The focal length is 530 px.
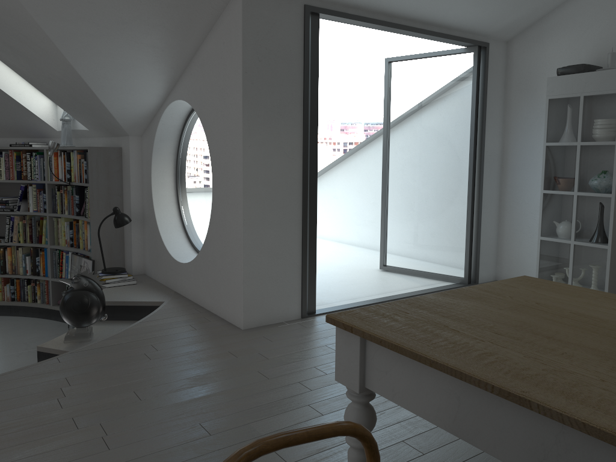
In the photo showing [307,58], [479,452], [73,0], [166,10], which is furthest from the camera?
[307,58]

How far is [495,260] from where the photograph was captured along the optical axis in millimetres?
5613

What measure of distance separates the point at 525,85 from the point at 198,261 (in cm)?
358

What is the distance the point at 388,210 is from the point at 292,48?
2306 cm

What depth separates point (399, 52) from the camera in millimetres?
18952

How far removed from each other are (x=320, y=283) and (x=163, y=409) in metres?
2.87

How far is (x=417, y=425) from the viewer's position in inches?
100

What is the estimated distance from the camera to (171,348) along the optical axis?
353cm

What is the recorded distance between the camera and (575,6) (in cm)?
481

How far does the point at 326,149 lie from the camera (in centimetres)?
1981

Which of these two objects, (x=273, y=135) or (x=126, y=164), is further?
(x=126, y=164)

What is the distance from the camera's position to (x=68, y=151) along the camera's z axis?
245 inches

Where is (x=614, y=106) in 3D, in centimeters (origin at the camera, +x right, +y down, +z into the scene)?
(1320, -466, 2296)

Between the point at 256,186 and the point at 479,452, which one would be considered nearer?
the point at 479,452

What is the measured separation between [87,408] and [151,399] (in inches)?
12.2

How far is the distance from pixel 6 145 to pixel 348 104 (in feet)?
47.0

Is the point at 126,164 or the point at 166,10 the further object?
the point at 126,164

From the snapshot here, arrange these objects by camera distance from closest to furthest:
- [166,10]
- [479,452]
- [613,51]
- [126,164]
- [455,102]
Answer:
[479,452] < [166,10] < [613,51] < [126,164] < [455,102]

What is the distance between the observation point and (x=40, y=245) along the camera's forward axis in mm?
6327

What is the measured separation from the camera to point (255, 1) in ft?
12.3

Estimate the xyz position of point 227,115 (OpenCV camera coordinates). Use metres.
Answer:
(-0.60, -0.74, 3.95)

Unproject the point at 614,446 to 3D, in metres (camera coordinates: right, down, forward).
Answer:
(0.55, 0.42, 0.96)

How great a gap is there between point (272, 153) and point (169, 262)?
1.83 m
